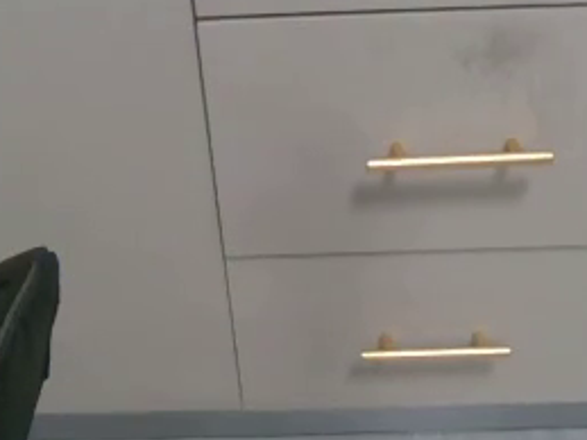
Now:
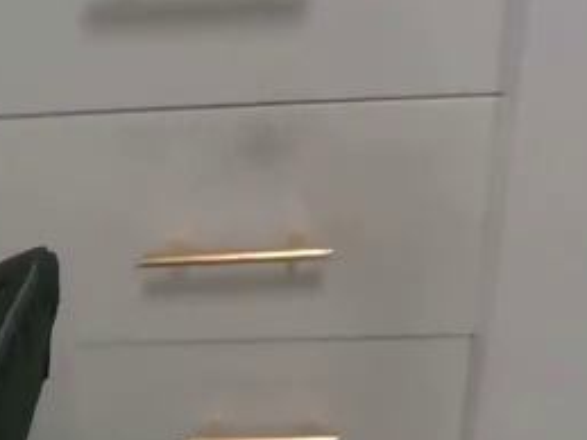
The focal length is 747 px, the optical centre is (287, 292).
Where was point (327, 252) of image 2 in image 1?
[547, 157]
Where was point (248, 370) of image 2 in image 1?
[433, 283]
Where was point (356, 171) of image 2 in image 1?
[586, 75]
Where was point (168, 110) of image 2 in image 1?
[421, 11]
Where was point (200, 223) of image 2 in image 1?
[423, 129]
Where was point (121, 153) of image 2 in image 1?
[365, 56]
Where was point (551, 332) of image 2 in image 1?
out of view
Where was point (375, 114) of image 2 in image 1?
out of view
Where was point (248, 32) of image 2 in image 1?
out of view
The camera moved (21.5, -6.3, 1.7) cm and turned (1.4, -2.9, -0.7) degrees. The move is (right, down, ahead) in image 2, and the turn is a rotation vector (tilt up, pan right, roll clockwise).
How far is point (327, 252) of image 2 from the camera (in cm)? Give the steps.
In image 1: (547, 157)
Lens distortion: small
With the camera's turn undone = (547, 157) rotated by (-1.4, 2.9, 0.7) degrees = (591, 177)
Shift in x = 591 - 327 = 264 px
Pixels from centre = 591 - 287 = 304 px
Depth = (focal length * move right - pixels from centre * move ahead) / shift = (747 * 21.5 - 304 * 1.7) / 264 = (16060.5 - 516.8) / 264 = 15543.7 / 264 = 58.9 cm
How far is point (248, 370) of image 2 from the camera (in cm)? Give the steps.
In image 1: (433, 283)
Lens distortion: small
With the camera's turn undone = (433, 283) rotated by (-1.4, 2.9, 0.7) degrees = (473, 303)
Shift in x = 473 - 248 = 225 px
Pixels from centre = 473 - 287 = 186 px
Depth = (focal length * move right - pixels from centre * move ahead) / shift = (747 * 21.5 - 186 * 1.7) / 225 = (16060.5 - 316.2) / 225 = 15744.3 / 225 = 70.0 cm
